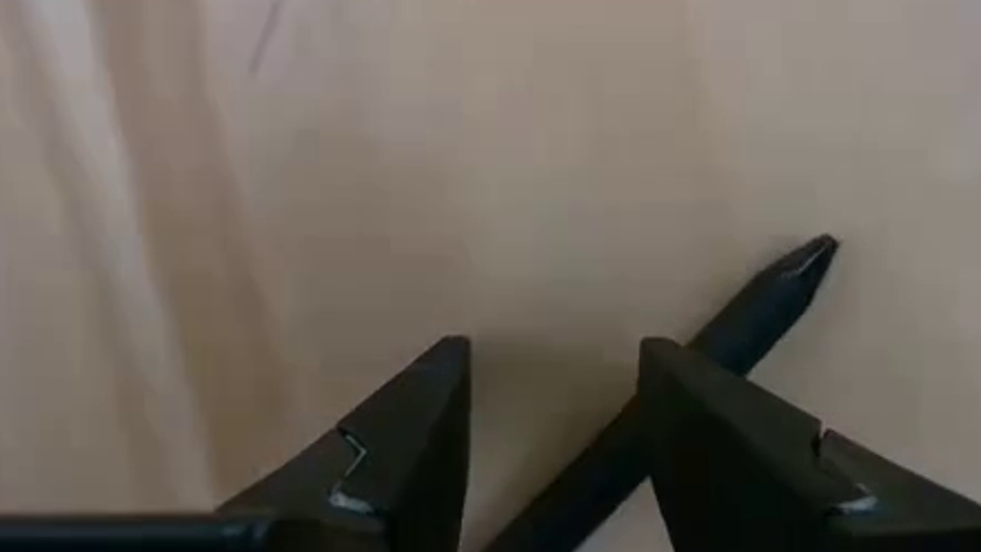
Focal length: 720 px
claw tip to the black pen located at (762, 298) distance	37 mm.
